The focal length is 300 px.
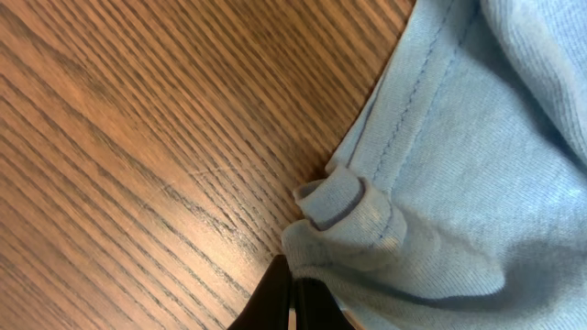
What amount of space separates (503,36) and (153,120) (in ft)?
0.35

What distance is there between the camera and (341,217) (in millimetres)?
95

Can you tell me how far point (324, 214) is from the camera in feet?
0.31

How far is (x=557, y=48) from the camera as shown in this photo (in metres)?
0.08

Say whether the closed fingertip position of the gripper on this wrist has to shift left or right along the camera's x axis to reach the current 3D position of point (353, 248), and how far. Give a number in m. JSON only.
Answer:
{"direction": "right", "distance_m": 0.020}

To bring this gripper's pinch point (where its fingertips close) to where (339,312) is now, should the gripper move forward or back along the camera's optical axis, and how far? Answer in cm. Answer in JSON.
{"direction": "back", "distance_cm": 3.4}

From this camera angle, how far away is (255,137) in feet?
0.32

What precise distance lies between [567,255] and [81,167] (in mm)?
163

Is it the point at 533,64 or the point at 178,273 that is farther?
the point at 178,273

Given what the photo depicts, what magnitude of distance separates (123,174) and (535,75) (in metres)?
0.13

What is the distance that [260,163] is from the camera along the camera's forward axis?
9.9 cm

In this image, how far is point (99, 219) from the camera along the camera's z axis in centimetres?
11.0

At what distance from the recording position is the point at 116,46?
3.82 inches

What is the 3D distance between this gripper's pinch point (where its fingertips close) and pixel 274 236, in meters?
0.01

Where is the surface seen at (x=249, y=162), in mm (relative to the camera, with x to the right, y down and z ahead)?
(-15, -1, 99)

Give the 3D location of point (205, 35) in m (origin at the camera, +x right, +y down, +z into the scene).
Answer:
(-0.028, -0.041, 0.093)

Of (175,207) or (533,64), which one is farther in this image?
(175,207)

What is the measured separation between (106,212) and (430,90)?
11.8 centimetres

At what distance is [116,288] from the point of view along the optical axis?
0.376 ft

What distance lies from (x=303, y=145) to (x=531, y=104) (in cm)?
6.7

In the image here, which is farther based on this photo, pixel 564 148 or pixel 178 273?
pixel 178 273

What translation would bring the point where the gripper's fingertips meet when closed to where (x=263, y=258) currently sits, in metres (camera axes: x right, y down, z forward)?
(-0.010, -0.001, 0.010)

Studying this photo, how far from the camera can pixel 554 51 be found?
8.0 cm

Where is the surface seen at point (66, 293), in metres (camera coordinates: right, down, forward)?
(-0.091, 0.051, 0.118)

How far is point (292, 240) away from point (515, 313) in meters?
0.08
